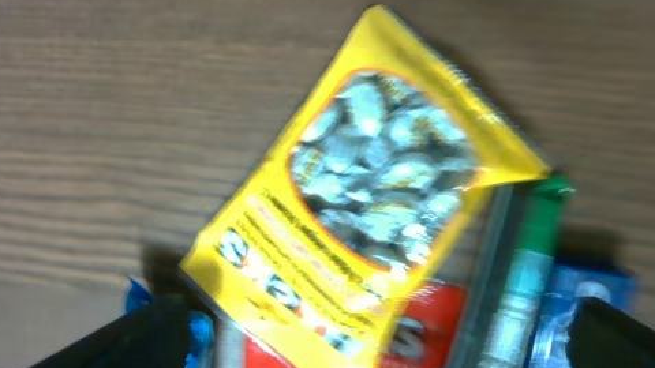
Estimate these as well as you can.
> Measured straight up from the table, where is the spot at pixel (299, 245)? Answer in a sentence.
Its height is 0.025 m.
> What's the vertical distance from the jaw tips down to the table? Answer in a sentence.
I'd estimate 0.139 m.
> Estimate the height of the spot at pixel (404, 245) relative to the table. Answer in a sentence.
Its height is 0.033 m.
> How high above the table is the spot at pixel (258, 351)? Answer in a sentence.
It's 0.022 m up.
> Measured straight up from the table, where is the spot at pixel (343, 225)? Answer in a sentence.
Its height is 0.028 m.
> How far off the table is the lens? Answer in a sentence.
It's 0.227 m up.
